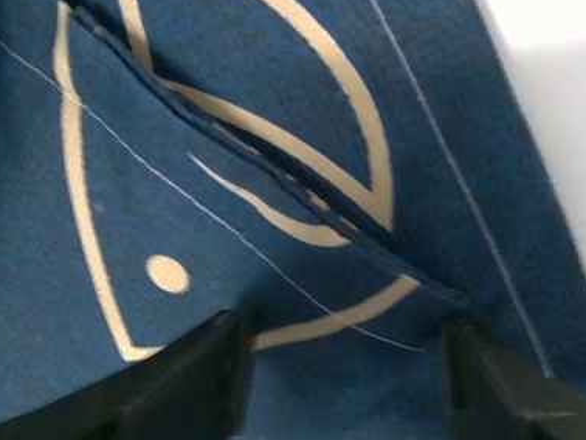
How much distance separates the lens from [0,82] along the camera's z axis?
149 millimetres

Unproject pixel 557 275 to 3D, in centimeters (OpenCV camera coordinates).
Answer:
(6.0, 1.2, 13.2)

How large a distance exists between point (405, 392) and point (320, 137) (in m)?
0.065

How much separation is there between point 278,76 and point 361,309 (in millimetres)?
54

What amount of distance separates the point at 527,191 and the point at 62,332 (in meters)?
0.124

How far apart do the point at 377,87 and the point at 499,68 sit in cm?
2.5

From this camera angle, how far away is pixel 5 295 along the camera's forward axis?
168 mm

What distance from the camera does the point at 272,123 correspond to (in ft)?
0.436

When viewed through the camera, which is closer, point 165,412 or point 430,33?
point 165,412

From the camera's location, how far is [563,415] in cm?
8.0

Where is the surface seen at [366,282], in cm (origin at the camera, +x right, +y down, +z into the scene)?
(1.7, 1.4, 13.5)

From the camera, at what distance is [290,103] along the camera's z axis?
0.429 feet

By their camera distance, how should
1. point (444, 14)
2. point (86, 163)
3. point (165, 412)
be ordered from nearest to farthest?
point (165, 412)
point (444, 14)
point (86, 163)

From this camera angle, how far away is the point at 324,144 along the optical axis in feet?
0.432

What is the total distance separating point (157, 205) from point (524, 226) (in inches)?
3.28

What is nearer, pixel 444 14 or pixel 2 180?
pixel 444 14

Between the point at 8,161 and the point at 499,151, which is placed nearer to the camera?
the point at 499,151

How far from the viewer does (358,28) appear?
12.3cm

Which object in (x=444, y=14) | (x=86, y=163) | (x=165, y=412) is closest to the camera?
(x=165, y=412)

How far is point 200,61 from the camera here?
0.133 meters

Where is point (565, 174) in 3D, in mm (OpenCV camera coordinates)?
(59, -10, 126)

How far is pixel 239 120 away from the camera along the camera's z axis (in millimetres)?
134

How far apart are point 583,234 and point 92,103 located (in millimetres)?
114
